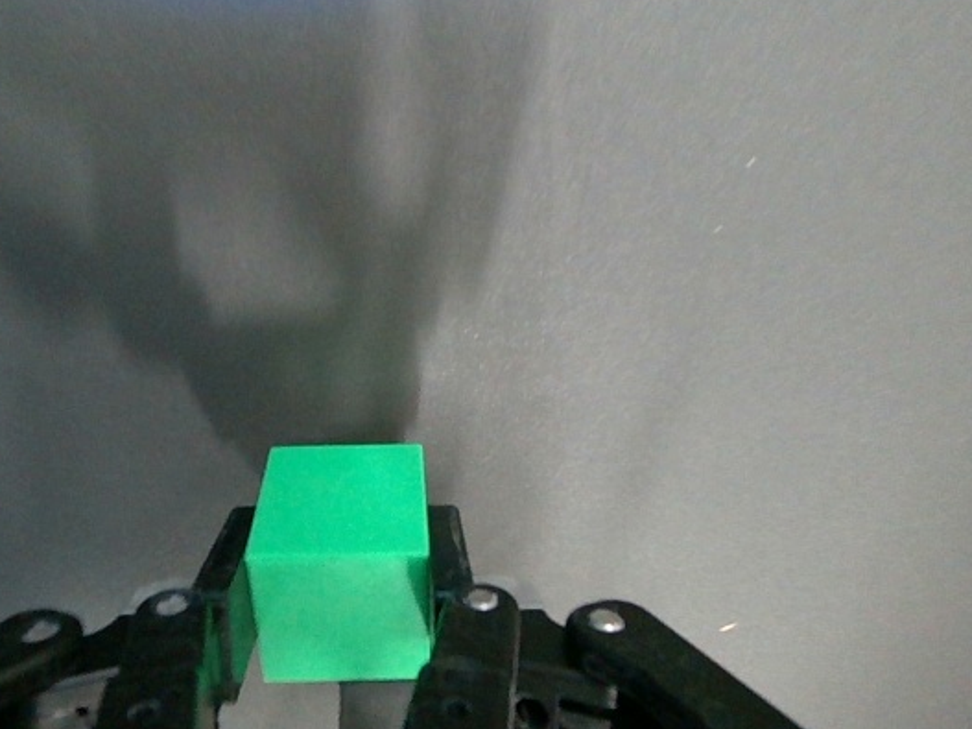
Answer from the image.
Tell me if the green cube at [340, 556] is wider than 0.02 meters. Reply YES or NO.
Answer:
YES
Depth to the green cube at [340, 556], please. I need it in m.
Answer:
roughly 0.130 meters
